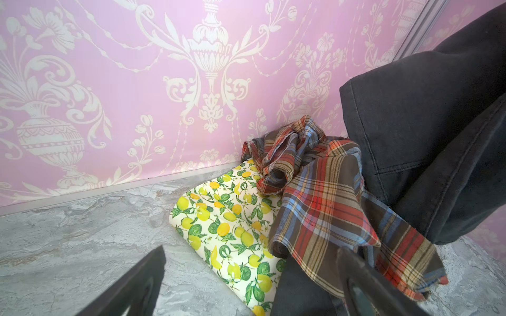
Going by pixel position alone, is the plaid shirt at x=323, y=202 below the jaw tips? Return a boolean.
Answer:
False
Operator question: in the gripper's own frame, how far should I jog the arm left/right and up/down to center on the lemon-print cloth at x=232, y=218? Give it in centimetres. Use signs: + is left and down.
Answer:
[+3.1, +16.0]
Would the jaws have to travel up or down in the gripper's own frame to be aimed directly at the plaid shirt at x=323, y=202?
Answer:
down
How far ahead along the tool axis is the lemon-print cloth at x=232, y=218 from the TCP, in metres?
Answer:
0.186
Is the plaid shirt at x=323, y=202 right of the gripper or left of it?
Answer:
right
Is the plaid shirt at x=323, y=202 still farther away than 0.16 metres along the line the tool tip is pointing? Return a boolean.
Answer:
False
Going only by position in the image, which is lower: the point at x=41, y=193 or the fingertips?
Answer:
The fingertips
